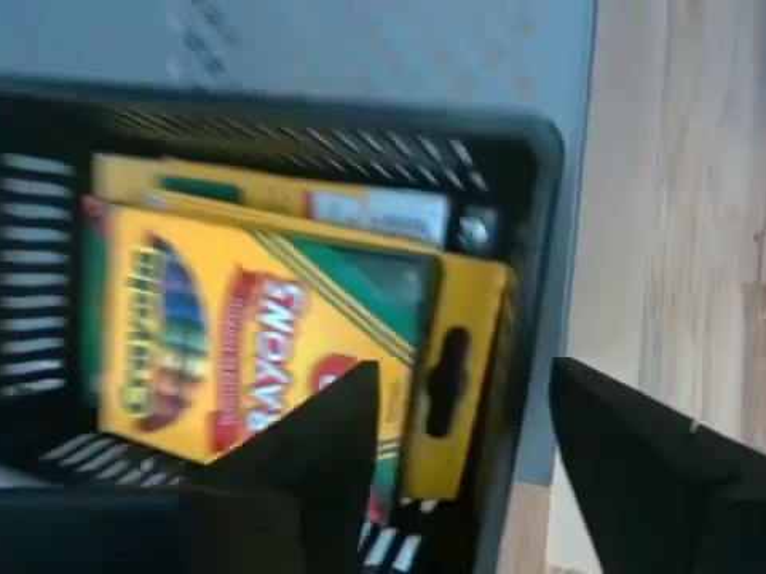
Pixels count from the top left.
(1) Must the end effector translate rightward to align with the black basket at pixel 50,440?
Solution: No
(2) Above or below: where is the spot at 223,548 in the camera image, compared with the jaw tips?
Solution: Below
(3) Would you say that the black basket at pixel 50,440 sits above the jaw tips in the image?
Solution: No
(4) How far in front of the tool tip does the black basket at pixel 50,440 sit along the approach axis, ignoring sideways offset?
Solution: Around 0.032 m
